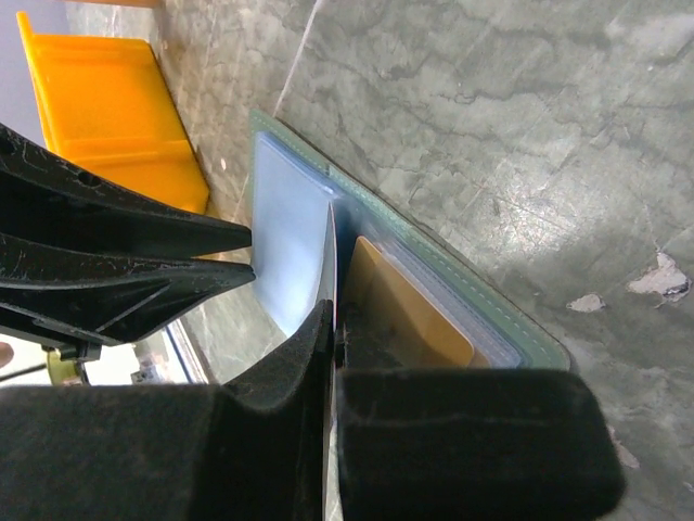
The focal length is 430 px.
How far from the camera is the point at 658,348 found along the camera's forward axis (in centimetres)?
8.4

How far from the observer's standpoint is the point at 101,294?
198 mm

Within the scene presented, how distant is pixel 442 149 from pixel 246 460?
9.7 centimetres

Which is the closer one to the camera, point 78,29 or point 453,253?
point 453,253

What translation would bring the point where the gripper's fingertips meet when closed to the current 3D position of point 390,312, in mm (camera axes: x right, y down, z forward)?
(15, 1, -8)

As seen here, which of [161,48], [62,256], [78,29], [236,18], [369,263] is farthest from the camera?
[78,29]

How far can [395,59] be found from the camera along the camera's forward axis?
0.12 metres

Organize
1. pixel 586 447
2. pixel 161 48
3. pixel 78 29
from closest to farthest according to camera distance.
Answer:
1. pixel 586 447
2. pixel 161 48
3. pixel 78 29

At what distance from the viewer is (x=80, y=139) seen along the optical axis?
24.9 centimetres

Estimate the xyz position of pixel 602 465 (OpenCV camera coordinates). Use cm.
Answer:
(1.8, 1.5, 3.0)

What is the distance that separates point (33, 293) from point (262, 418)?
0.594 ft

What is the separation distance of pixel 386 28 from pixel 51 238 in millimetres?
176

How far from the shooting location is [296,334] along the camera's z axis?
0.11 m

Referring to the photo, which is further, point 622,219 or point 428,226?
point 428,226

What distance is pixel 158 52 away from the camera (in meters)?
0.31

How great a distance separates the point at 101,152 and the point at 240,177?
0.09m

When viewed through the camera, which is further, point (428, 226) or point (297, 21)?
point (297, 21)

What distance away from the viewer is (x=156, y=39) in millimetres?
304

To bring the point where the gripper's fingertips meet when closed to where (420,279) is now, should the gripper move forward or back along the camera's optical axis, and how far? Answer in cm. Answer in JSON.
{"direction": "back", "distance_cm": 2.0}

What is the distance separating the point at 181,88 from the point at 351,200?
0.20 metres

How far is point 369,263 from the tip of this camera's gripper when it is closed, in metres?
0.02

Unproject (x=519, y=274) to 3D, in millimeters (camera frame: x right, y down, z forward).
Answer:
(41, 4, 106)

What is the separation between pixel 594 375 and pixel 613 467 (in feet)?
0.25

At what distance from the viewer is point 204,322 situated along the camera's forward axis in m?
0.38

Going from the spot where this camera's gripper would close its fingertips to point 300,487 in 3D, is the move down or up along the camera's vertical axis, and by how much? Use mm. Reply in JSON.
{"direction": "down", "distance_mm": 19}

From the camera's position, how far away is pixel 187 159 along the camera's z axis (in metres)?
0.28

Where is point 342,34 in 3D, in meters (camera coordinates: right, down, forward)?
(-0.004, -0.074, 0.140)
